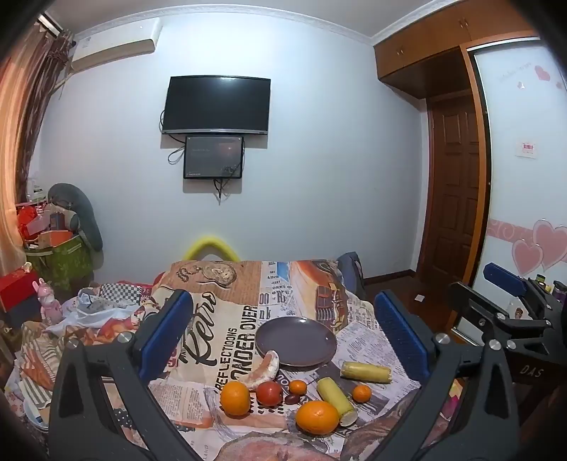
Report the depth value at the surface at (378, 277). Around 2.07 metres
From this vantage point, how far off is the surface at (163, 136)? Around 1.25 metres
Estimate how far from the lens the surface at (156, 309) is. Around 0.49 metres
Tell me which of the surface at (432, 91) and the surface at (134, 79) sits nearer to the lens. The surface at (134, 79)
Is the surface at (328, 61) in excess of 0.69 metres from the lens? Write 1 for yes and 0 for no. 1
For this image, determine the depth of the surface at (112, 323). Around 0.36 metres
